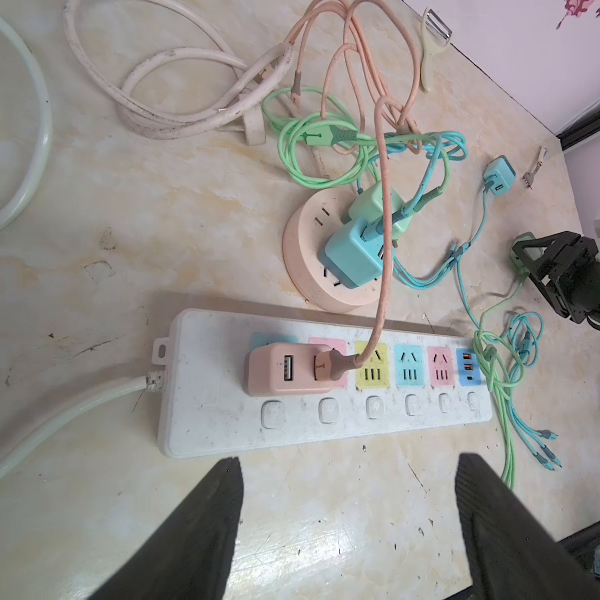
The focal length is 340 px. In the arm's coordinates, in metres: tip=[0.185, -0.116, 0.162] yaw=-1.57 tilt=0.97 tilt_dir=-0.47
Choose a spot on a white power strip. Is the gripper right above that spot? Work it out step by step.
White power strip: at (420, 386)
Going straight down, the gripper lands at: (210, 446)
Error right in the image: about 0.165 m
Error up in the image: about 0.040 m
Image right, in the arm's axes = (cos(yaw), sin(yaw)) = (cos(-1.57), sin(-1.57)) = (0.001, -1.000)
Image up, in the arm's axes = (-sin(yaw), cos(yaw)) = (1.000, 0.001)
Move = error right * image right + error up * image up = 0.165 * (0.001, -1.000) + 0.040 * (1.000, 0.001) = (0.040, -0.165) m
Goal = tip + move = (0.185, -0.116) + (0.040, -0.165) = (0.225, -0.281) m
Length of the move = sqrt(0.040^2 + (-0.165)^2) = 0.170 m
Lined up (within 0.02 m)? 0.170 >= 0.02, so no
